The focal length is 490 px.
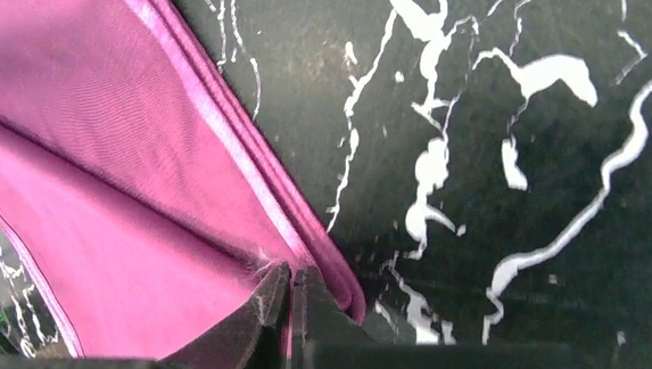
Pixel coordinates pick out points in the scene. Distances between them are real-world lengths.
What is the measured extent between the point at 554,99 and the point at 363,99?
0.046 metres

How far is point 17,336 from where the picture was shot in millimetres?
441

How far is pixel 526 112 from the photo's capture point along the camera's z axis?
0.105 m

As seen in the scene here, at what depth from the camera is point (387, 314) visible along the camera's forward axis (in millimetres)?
149

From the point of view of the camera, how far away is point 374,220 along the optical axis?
139 millimetres

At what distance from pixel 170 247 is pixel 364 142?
0.335 feet

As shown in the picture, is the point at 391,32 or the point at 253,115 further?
the point at 253,115

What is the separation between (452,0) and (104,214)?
17.6 cm

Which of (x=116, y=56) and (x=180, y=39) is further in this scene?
(x=116, y=56)

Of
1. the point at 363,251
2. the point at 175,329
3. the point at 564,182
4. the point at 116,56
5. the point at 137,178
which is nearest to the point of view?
the point at 564,182

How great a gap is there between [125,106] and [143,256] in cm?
6.6

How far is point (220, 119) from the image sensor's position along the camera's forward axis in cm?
15.7

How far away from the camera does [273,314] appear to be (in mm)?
108

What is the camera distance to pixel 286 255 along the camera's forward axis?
162 mm

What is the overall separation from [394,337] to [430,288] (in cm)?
2.5

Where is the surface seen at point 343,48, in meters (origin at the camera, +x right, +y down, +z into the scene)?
(0.004, -0.034, 0.126)

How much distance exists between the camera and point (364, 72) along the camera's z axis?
125 mm

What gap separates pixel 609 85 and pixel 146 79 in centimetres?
14.1

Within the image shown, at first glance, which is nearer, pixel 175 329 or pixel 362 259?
pixel 362 259

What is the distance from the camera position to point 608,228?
0.336 feet

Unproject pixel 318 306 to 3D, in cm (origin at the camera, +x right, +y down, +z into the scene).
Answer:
(-0.2, 2.7, 10.6)

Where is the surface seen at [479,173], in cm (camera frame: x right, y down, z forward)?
(3.6, -0.2, 11.6)

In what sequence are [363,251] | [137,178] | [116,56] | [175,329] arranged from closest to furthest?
[363,251], [116,56], [137,178], [175,329]
